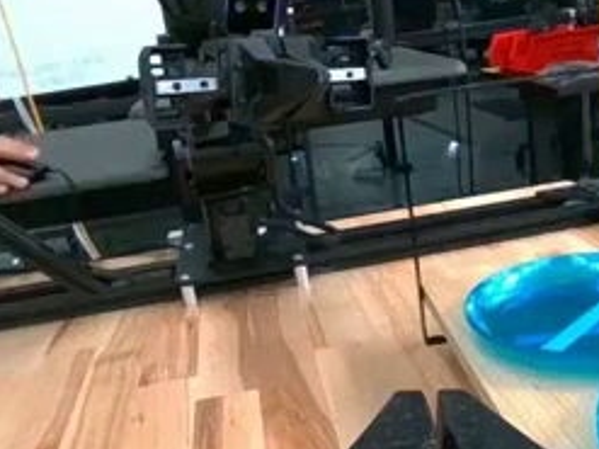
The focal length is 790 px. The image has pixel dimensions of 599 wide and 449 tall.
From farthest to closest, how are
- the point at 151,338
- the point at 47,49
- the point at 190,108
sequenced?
the point at 47,49 → the point at 151,338 → the point at 190,108

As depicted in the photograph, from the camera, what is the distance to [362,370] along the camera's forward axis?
0.541m

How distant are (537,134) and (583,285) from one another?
2.398m

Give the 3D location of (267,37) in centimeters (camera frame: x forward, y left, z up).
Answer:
(58.6, 2.1, 13.4)

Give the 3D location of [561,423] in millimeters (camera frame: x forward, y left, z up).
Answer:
(361, -125, -95)

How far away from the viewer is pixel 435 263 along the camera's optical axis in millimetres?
730

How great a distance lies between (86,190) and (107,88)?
207.1 centimetres

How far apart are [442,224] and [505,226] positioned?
0.234 feet

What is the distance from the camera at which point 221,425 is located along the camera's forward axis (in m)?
0.497

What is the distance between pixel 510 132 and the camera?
138.46 inches

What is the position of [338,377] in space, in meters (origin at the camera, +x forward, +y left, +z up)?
(0.539, -0.028, -0.106)

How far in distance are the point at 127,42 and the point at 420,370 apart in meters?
2.657

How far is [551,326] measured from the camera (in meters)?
0.458

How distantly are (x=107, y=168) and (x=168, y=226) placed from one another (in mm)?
112

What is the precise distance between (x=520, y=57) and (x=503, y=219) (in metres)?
1.966

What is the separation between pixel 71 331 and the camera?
0.705m

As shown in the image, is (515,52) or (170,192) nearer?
(170,192)

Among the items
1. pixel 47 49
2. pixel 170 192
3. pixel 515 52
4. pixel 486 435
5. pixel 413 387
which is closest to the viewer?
pixel 486 435

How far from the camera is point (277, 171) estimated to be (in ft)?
2.504

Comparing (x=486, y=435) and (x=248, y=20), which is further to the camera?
(x=248, y=20)

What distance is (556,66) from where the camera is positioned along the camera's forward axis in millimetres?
2493

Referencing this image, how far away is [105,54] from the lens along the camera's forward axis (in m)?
2.976
